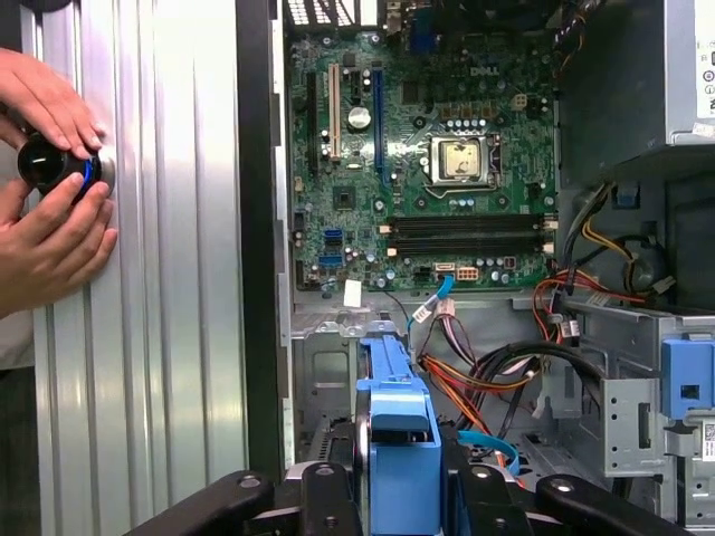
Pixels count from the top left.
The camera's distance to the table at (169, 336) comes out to 0.443 metres.
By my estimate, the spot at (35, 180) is 0.396 metres from the camera.
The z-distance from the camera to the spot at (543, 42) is 0.406 metres.
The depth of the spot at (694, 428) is 0.267 metres.
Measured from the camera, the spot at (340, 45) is 0.413 metres away.
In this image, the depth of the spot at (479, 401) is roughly 0.372 metres.
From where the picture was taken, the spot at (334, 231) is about 0.412 metres away.
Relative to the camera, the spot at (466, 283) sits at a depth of 0.415 metres.
